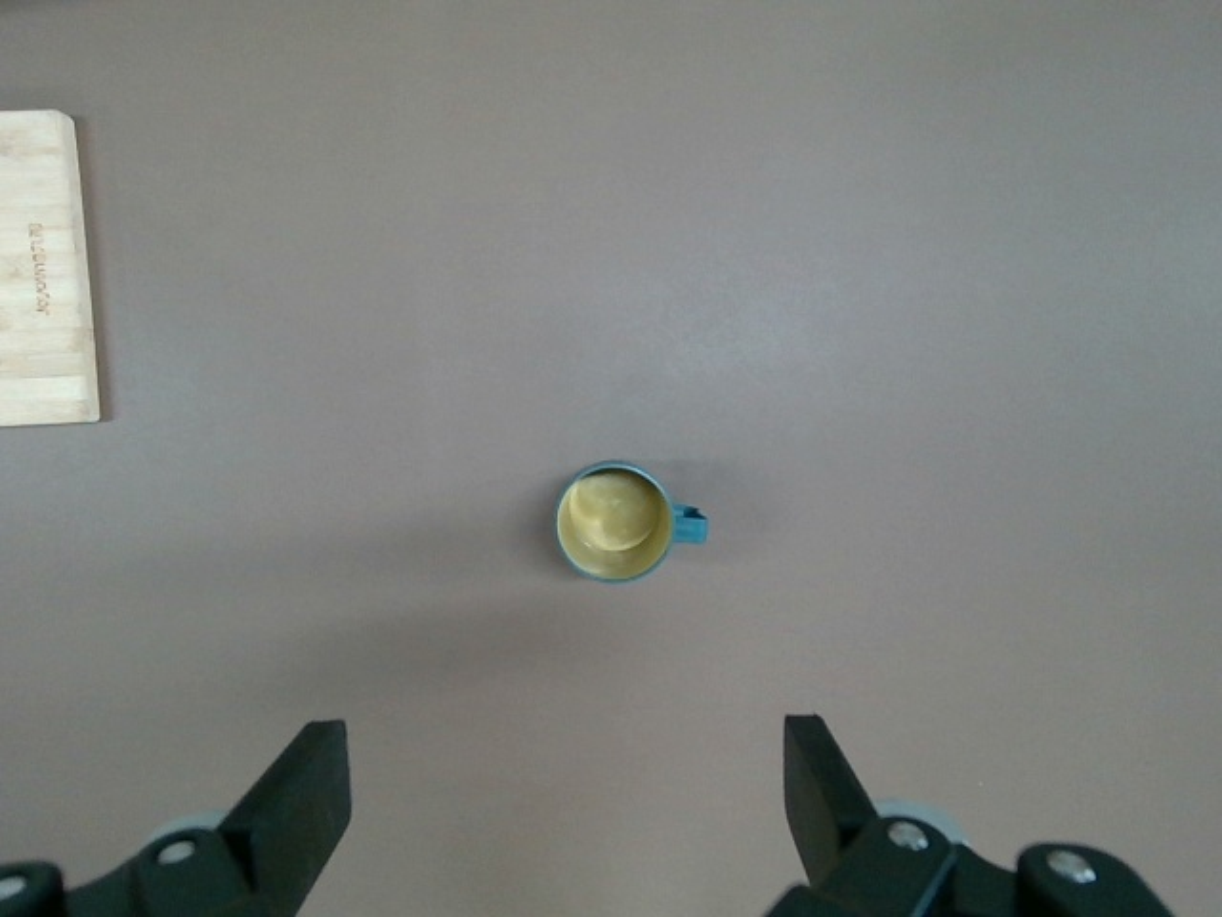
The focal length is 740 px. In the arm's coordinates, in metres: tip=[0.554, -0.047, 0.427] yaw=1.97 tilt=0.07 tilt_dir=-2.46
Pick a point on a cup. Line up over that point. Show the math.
Cup: pixel (621, 524)
Spot straight below the gripper: (608, 510)
Offset right in the image: about 0.011 m
Offset up in the image: about -0.011 m
Image right, in the arm's axes = (cos(yaw), sin(yaw)) = (cos(1.97), sin(1.97)) = (-0.389, 0.921)
Image up, in the arm's axes = (-sin(yaw), cos(yaw)) = (-0.921, -0.389)
Move = offset right * image right + offset up * image up = 0.011 * (-0.389, 0.921) + (-0.011) * (-0.921, -0.389) = (0.006, 0.014) m
New position = tip + move = (0.554, -0.047) + (0.006, 0.014) = (0.560, -0.033) m
Length of the move = sqrt(0.006^2 + 0.014^2) = 0.015 m
Lined up already (within 0.02 m)? 0.015 < 0.02, so yes
